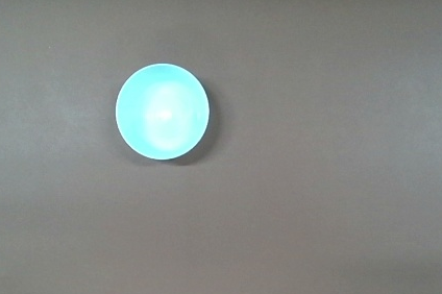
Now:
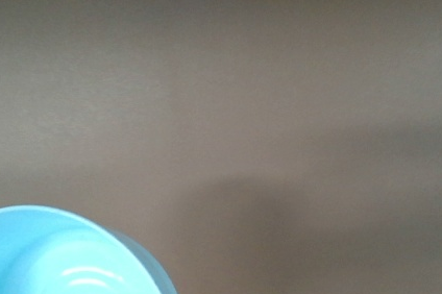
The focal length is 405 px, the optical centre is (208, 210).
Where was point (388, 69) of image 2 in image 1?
[324, 15]
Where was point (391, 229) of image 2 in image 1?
[322, 118]
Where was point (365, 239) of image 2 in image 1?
[306, 123]
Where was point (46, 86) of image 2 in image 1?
[111, 8]
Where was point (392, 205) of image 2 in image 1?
[324, 102]
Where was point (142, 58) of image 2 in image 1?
out of view
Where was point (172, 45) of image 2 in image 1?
out of view
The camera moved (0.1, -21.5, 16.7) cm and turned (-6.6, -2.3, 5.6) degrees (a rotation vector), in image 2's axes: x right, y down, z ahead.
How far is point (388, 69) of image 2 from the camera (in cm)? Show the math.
Match in image 1: (324, 15)
Lens distortion: small
Corrected for the turn = (324, 15) rotated by (6.6, 2.3, -5.6) degrees = (327, -61)
Shift in y = -61 - 69 = -130 px
Pixels from centre = -61 - 210 = -271 px
Depth = (focal length × move down - pixels from centre × move ahead) / shift = (405 × (-21.5) - (-271) × 16.7) / (-130) = (-8707.5 - (-4525.7)) / (-130) = -4181.8 / (-130) = 32.2 cm
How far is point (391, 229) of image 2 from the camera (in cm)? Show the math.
Match in image 1: (322, 118)
Lens distortion: small
Corrected for the turn = (322, 118) rotated by (6.6, 2.3, -5.6) degrees = (332, 54)
Shift in y = 54 - 229 = -175 px
Pixels from centre = 54 - 210 = -156 px
Depth = (focal length × move down - pixels from centre × move ahead) / shift = (405 × (-21.5) - (-156) × 16.7) / (-175) = (-8707.5 - (-2605.2)) / (-175) = -6102.3 / (-175) = 34.9 cm
